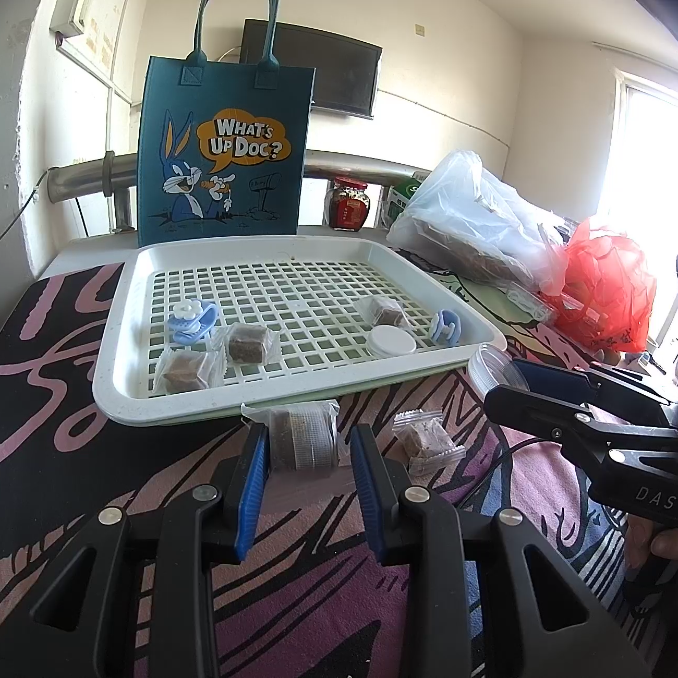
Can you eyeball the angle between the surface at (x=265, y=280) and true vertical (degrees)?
88 degrees
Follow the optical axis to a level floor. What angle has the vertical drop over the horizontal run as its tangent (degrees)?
34 degrees
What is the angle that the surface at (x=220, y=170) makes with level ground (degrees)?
84 degrees
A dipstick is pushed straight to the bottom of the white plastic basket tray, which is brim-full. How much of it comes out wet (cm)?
2.8 cm
